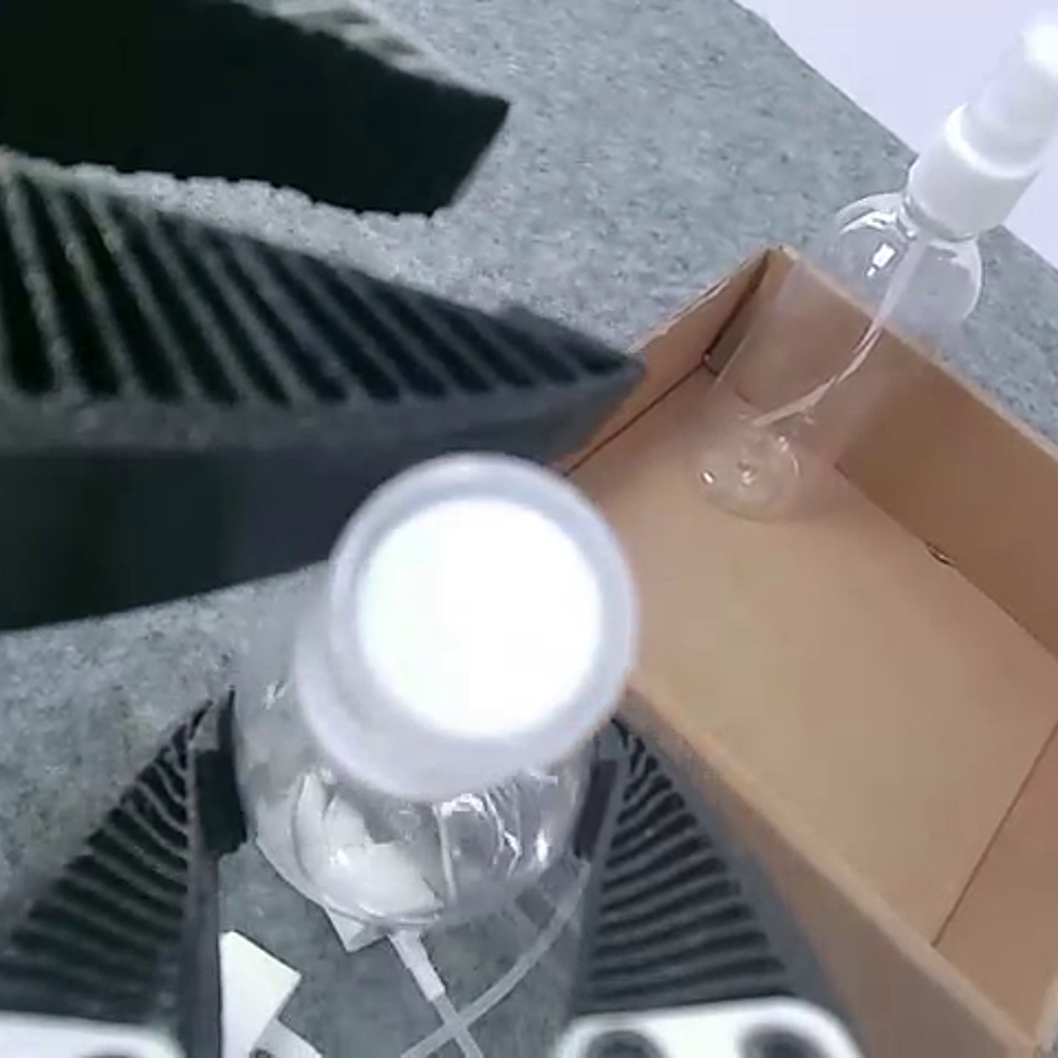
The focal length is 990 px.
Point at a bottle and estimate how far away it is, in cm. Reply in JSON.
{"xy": [794, 395], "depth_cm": 27.1}
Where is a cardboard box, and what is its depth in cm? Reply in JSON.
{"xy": [898, 673], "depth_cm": 28.7}
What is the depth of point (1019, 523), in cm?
29.0
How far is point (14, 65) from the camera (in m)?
0.082
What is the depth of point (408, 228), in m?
0.340
